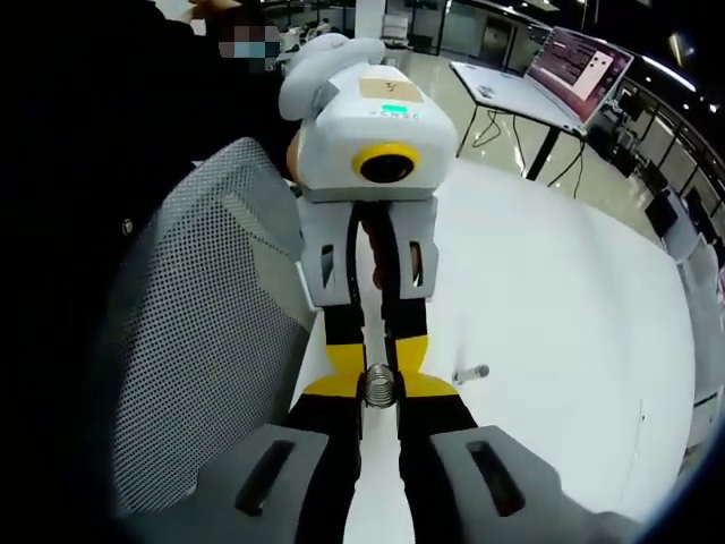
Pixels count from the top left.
please estimate depth for the spring at x=382, y=387
Tell me briefly. -> The z-distance from the camera to the spring at x=382, y=387 is 4.2 inches.
please estimate depth for the spot at x=457, y=346
Tell me briefly. -> The z-distance from the camera to the spot at x=457, y=346 is 9.4 inches.
please estimate depth for the spot at x=373, y=194
Tell me briefly. -> The z-distance from the camera to the spot at x=373, y=194 is 4.9 inches.
please estimate depth for the spot at x=324, y=356
Tell me briefly. -> The z-distance from the camera to the spot at x=324, y=356 is 9.2 inches.
please estimate depth for the spot at x=401, y=290
Tell me briefly. -> The z-distance from the camera to the spot at x=401, y=290 is 5.5 inches.
please estimate depth for the spot at x=515, y=94
Tell me briefly. -> The z-distance from the camera to the spot at x=515, y=94 is 13.1 inches.
